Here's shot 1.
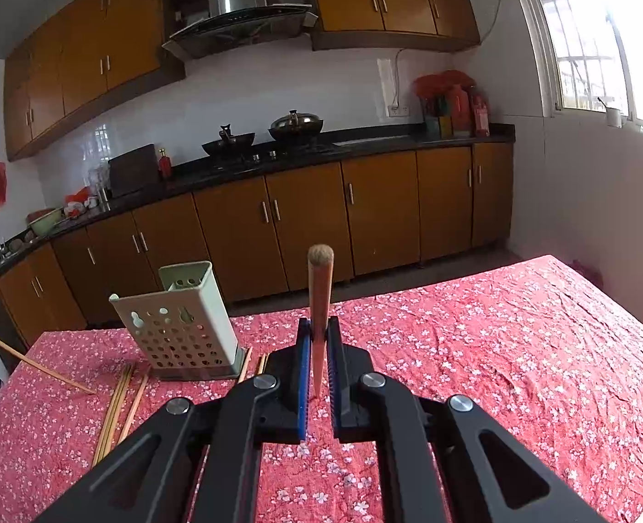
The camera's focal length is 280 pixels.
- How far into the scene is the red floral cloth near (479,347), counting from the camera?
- Looks like 12.7 in.
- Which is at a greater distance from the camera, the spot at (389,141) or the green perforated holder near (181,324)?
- The spot at (389,141) is further away.
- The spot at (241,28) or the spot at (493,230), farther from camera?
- The farther one is the spot at (493,230).
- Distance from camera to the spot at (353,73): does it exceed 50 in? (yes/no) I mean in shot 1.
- yes
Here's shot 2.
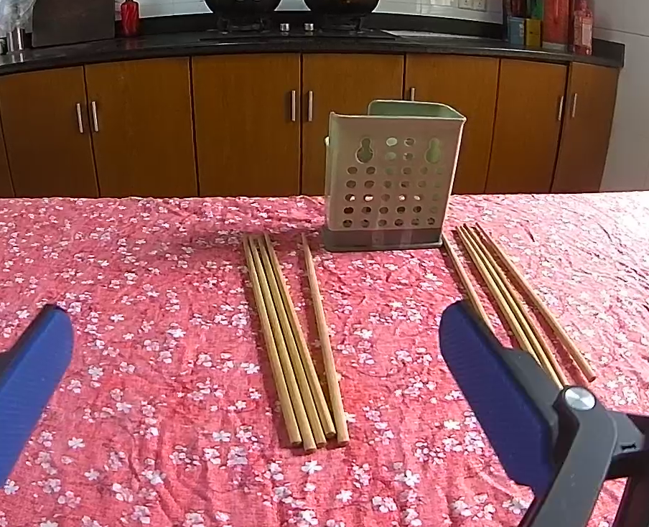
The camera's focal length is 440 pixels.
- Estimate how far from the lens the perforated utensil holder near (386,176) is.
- I'd say 16.9 in.
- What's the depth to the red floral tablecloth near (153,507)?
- It's roughly 8.3 in from the lens.
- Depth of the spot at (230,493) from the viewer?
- The spot at (230,493) sits about 9.0 in away.
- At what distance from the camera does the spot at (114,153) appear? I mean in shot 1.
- I'd estimate 63.1 in.
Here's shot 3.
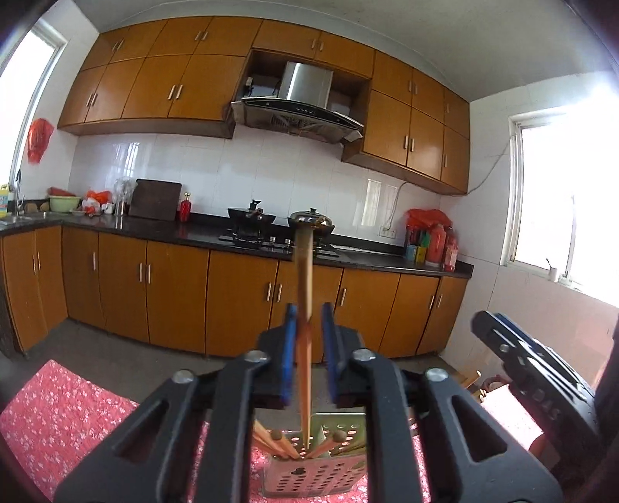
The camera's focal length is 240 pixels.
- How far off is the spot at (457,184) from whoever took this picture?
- Close to 68.8 in.
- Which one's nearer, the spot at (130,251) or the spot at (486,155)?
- The spot at (130,251), by the look of it.
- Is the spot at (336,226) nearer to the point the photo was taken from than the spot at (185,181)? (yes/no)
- no
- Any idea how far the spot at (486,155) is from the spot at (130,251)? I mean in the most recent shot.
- Roughly 109.7 in.
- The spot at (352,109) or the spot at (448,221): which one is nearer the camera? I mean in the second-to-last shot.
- That would be the spot at (448,221).
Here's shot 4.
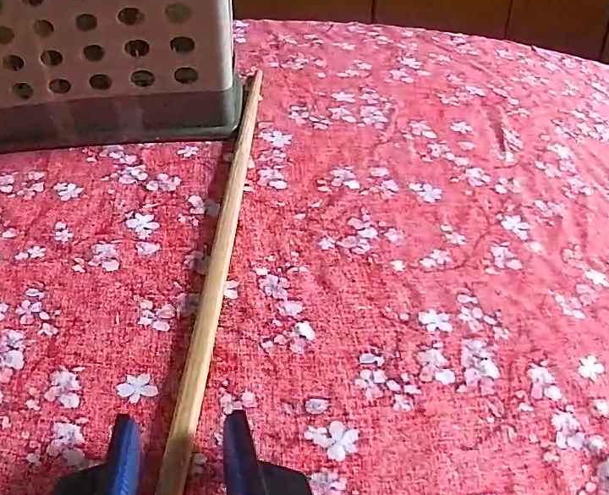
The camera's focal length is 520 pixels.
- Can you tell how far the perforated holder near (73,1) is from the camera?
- Roughly 6.8 in.
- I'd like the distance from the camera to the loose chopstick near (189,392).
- The loose chopstick near (189,392) sits about 5.4 in away.
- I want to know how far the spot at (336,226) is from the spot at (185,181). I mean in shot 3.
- Somewhere around 50.2 in.
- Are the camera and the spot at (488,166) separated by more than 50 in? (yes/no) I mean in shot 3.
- yes
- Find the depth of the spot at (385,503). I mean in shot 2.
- Roughly 9.0 in.
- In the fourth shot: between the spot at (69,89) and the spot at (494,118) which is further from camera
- The spot at (494,118) is further.
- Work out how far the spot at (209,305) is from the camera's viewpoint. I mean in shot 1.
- Approximately 11.4 in.
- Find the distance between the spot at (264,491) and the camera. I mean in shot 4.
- The depth is 3.4 in.
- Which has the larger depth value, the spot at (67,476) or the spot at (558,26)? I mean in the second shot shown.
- Farther: the spot at (558,26)
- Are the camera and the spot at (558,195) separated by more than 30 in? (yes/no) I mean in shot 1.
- yes
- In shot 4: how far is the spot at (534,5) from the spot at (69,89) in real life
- roughly 60.6 in
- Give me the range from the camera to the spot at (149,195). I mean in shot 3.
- About 59.2 in.
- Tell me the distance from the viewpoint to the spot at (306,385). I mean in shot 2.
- Roughly 11.9 in.
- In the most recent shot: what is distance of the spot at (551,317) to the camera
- Looks like 6.8 in.
